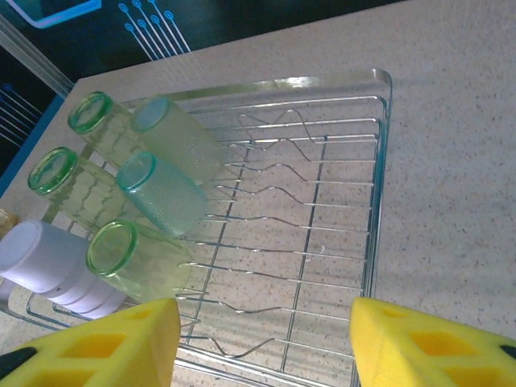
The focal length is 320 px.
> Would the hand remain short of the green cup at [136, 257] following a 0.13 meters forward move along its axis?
yes
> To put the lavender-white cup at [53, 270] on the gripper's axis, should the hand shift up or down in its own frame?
down
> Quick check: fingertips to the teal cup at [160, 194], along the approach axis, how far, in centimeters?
25.4 centimeters
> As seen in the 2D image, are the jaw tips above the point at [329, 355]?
yes
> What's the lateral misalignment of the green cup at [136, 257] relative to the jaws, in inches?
4.9 inches to the left
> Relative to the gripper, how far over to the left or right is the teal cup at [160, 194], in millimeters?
115 millimeters to the left
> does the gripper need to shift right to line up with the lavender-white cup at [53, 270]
no
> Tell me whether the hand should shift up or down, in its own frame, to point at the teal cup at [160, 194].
down
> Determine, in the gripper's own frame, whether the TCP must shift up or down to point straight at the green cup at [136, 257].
down
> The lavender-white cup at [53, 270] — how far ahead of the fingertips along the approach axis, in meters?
0.184 meters
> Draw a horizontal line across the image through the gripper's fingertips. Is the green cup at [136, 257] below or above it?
above
